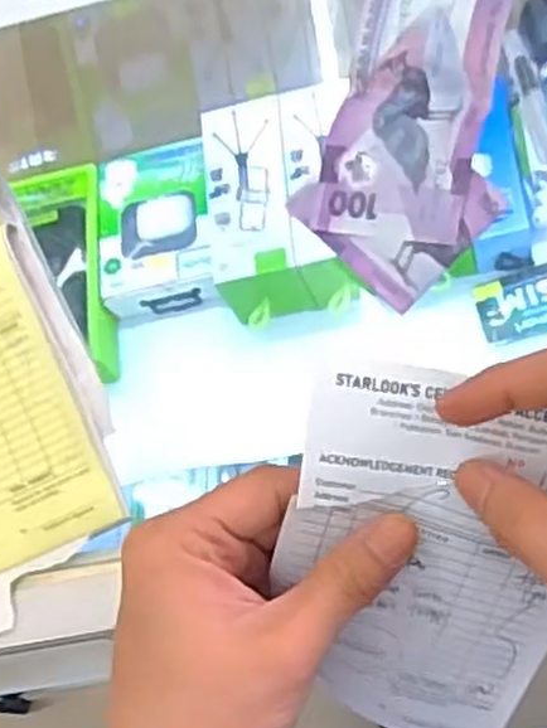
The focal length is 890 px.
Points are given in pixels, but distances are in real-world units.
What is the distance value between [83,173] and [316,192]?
0.427 meters

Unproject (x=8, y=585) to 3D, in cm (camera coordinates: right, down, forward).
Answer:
(-12.0, 10.2, 41.3)

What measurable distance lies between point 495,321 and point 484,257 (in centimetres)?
4.8

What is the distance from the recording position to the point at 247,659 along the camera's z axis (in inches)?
10.46

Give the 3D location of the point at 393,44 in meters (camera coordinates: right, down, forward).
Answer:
(0.056, -0.138, 0.430)

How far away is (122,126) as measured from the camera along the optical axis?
79.0cm

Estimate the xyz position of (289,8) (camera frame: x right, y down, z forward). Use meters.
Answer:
(0.017, -0.258, 0.743)

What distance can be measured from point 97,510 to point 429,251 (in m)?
0.187

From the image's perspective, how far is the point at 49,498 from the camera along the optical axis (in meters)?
0.418

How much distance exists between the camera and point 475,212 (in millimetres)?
389

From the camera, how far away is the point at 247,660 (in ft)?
0.872

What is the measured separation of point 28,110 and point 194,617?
642 millimetres

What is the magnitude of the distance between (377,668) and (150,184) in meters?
0.522

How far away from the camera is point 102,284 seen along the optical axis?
735 millimetres

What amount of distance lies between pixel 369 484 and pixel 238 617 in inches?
2.39

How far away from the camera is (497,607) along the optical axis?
298mm

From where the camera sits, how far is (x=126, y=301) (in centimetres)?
73.0

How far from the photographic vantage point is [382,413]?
0.286 meters
